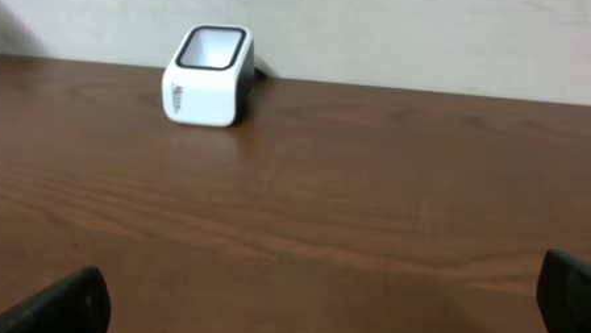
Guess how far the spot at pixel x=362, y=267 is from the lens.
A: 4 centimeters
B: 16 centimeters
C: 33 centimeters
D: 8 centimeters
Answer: C
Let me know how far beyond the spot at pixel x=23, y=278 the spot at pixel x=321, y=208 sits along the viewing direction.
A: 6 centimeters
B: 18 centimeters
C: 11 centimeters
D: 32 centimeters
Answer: A
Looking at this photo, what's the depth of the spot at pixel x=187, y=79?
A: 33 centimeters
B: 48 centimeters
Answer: B
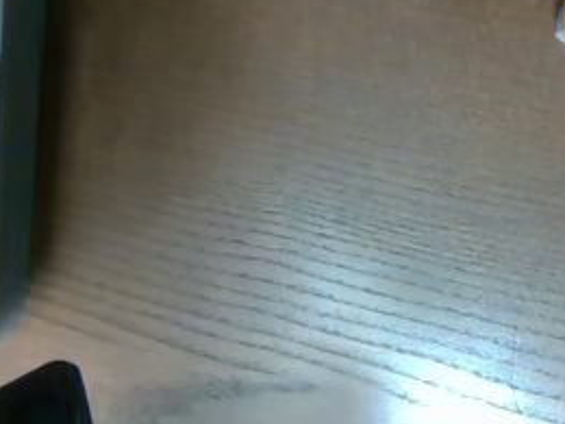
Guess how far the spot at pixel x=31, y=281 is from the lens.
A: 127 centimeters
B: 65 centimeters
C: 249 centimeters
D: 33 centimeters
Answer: D
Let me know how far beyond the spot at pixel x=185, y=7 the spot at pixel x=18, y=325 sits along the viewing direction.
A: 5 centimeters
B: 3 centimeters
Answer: A
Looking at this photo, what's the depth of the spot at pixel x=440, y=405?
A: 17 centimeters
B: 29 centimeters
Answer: B
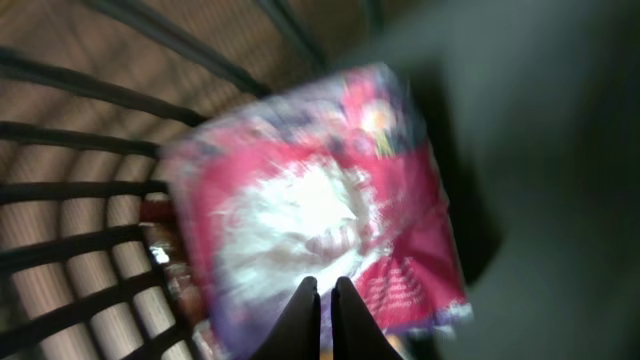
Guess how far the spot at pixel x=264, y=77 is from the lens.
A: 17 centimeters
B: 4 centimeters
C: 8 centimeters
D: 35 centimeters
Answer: A
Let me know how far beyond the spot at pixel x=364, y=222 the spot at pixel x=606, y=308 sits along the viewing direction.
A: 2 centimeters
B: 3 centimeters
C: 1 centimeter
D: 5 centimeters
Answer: B
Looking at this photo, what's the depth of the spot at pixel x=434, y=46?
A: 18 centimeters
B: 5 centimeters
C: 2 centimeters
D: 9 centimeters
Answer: A
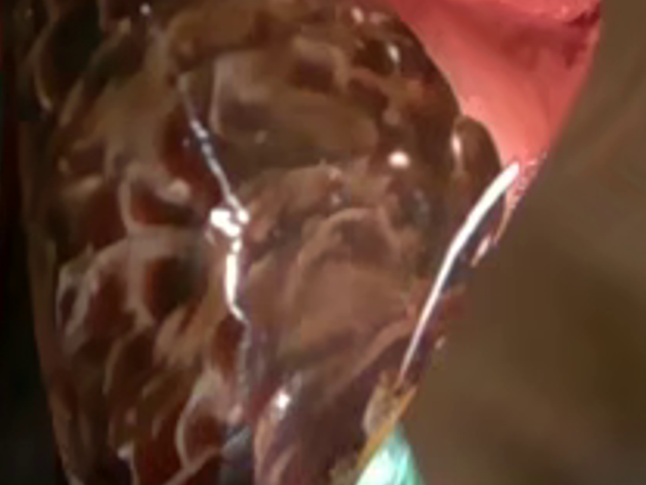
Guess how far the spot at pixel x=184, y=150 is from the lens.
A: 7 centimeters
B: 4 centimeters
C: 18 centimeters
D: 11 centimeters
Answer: A
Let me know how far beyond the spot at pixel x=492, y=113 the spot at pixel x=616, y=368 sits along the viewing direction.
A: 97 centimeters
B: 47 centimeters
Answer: B
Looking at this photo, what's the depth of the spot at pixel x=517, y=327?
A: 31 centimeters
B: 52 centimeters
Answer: B
